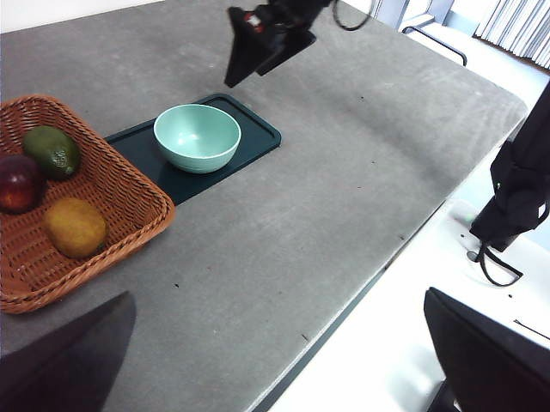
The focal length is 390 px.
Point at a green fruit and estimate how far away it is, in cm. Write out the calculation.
Pixel: (51, 152)
Edges: (32, 129), (74, 172)
Size in pixels = √((74 - 32)² + (172 - 129)²) = 60 px
True size ≈ 7.4 cm
Depth = focal length × true size / size in pixels = 390 × 7.4 / 60 = 48.1 cm
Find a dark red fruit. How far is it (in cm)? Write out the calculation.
Pixel: (17, 182)
Edges: (23, 154), (23, 213)
Size in pixels = 213 - 154 = 59 px
True size ≈ 6.8 cm
Depth = focal length × true size / size in pixels = 390 × 6.8 / 59 = 44.9 cm
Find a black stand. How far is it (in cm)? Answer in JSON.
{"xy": [516, 197], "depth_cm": 51.3}
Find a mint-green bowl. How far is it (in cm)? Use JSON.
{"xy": [196, 136], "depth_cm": 60.8}
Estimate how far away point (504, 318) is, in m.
0.500
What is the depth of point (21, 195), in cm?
44.4
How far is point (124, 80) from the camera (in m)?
0.696
